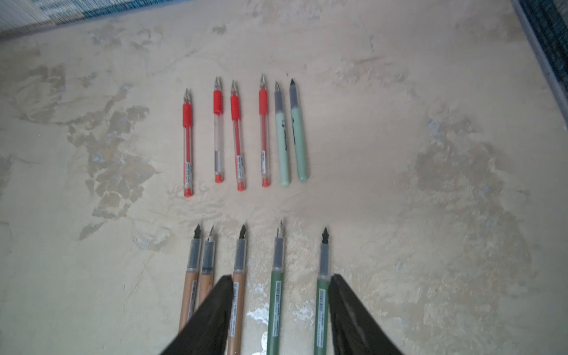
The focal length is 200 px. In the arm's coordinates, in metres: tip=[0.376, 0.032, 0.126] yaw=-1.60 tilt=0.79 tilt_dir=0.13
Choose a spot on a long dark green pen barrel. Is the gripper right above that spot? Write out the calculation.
Long dark green pen barrel: pixel (277, 277)
Where the gripper would land: (295, 265)
Error right in the image ~ -0.018 m
Error up in the image ~ -0.010 m
Image right, in the arm's axes = (cos(yaw), sin(yaw)) = (cos(-1.60), sin(-1.60)) = (-0.029, -1.000)
Image up, in the arm's axes = (-sin(yaw), cos(yaw)) = (1.000, -0.029)
Move = error right * image right + error up * image up = -0.018 * (-0.029, -1.000) + (-0.010) * (1.000, -0.029) = (-0.009, 0.018) m
Target = tip + move = (0.376, 0.032) + (-0.009, 0.018) = (0.367, 0.050) m
Distance to move = sqrt((-0.009)**2 + 0.018**2) = 0.02012 m
Lined up (within 0.02 m)? 0.02012 >= 0.02, so no
